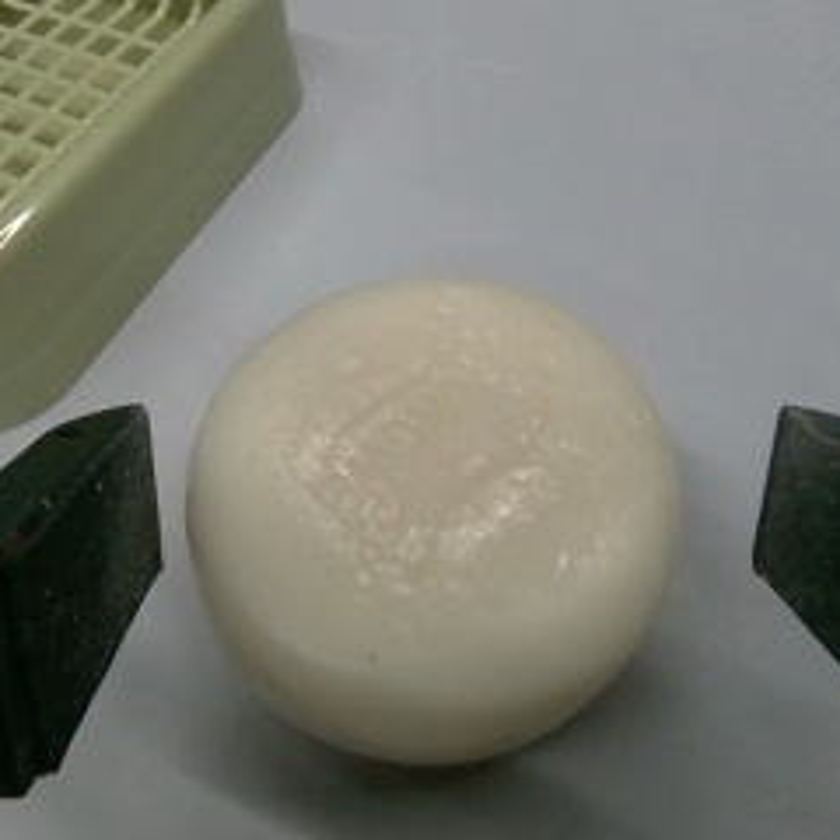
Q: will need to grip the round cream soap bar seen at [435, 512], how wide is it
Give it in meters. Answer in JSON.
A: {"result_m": 0.063}
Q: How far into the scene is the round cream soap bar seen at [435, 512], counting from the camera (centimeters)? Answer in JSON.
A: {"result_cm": 9.2}
